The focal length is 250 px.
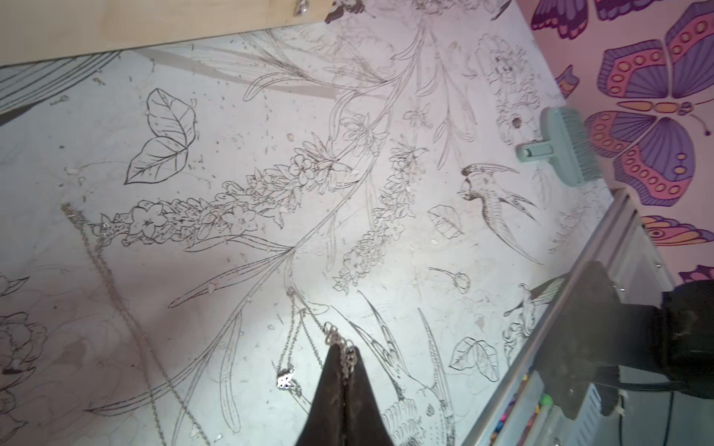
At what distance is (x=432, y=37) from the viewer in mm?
313

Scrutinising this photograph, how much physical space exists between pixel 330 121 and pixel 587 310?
0.370 meters

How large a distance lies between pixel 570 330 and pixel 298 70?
1.316 feet

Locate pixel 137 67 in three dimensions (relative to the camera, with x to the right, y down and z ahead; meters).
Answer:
(-0.141, -0.097, 0.170)

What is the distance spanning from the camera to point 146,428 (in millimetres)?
138

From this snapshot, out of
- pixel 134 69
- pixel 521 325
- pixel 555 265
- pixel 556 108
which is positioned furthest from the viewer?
pixel 556 108

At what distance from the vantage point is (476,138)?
310mm

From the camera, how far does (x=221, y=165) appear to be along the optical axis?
0.181 meters

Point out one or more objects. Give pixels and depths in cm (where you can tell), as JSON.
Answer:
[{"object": "necklace", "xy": [285, 378]}, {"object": "teal brush", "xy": [560, 146], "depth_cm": 37.9}]

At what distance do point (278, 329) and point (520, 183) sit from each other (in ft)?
1.120

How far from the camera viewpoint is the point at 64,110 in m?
0.149

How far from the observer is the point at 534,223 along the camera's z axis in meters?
0.327

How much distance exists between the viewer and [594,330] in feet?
0.956

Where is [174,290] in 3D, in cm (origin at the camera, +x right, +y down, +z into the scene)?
(-10.6, 4.2, 15.6)

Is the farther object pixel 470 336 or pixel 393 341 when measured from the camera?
pixel 470 336

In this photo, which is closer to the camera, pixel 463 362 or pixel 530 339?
pixel 463 362

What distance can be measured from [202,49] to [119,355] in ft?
0.657

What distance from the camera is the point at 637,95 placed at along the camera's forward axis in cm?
39.1
